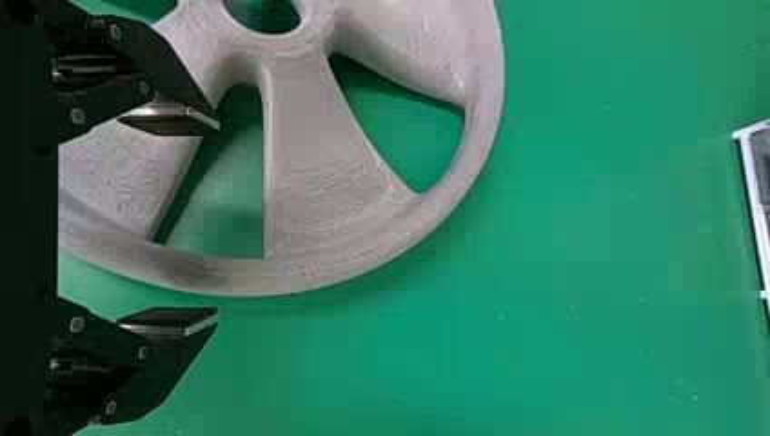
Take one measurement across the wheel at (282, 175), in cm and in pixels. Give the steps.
True span ≈ 12.7 cm
Endpoints: (282, 35), (282, 293)
Span in pixels = 293 - 35 = 258 px
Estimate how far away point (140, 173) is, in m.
0.182
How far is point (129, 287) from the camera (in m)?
0.186
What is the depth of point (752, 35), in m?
0.443
